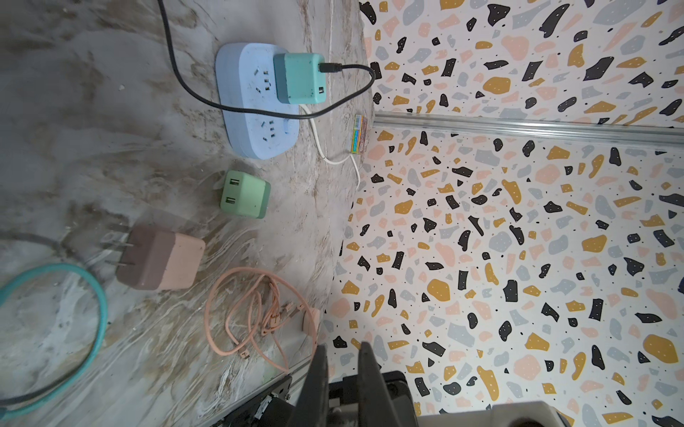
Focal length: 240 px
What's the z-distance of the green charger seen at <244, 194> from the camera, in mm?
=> About 240 mm
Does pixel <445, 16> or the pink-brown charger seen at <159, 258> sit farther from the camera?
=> Pixel <445, 16>
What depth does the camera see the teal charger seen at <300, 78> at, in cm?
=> About 23.2 cm
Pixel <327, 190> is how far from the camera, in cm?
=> About 51.7 cm
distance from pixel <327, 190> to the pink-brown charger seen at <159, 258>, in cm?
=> About 37.3 cm
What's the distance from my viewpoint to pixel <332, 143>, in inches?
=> About 19.3 in
